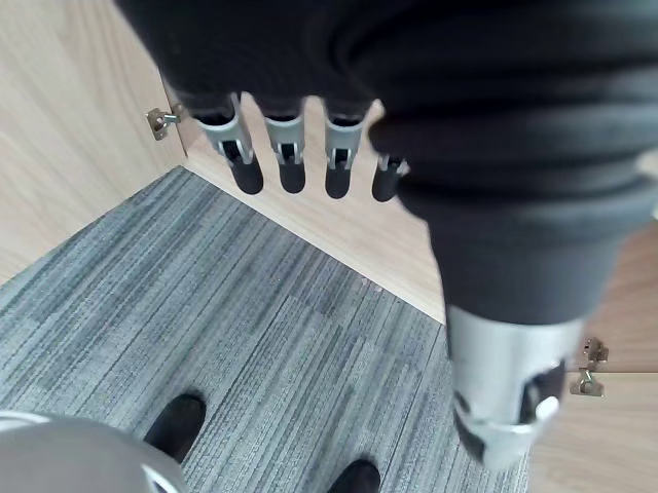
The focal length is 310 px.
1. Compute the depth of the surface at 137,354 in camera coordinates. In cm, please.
50.4 centimetres
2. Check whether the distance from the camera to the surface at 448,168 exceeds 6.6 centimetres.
nope
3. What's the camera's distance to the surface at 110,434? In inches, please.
8.2 inches
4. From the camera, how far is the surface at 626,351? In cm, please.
48.7 centimetres
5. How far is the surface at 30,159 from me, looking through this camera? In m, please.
0.336 metres
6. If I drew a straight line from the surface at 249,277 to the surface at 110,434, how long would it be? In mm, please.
389 millimetres
